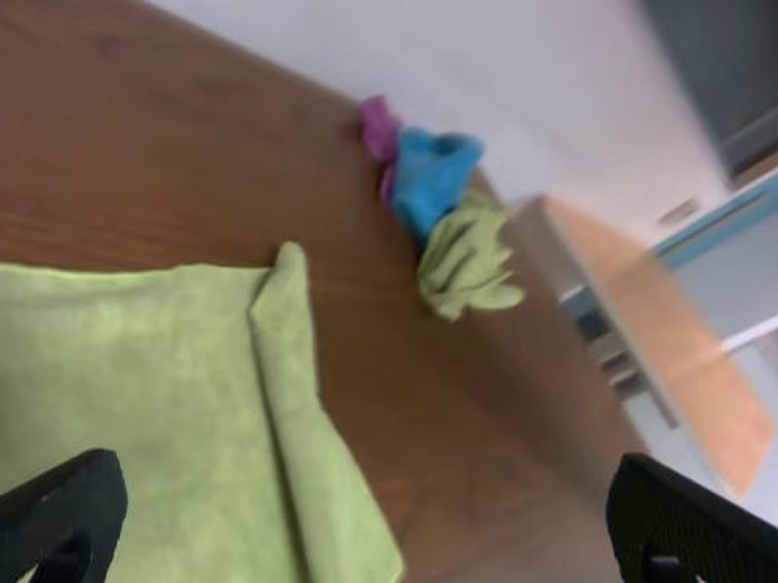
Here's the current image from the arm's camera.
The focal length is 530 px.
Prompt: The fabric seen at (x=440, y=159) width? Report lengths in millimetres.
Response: 92 millimetres

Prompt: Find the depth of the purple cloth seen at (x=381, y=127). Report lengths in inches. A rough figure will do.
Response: 29 inches

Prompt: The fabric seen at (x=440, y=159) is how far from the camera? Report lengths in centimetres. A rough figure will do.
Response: 68 centimetres

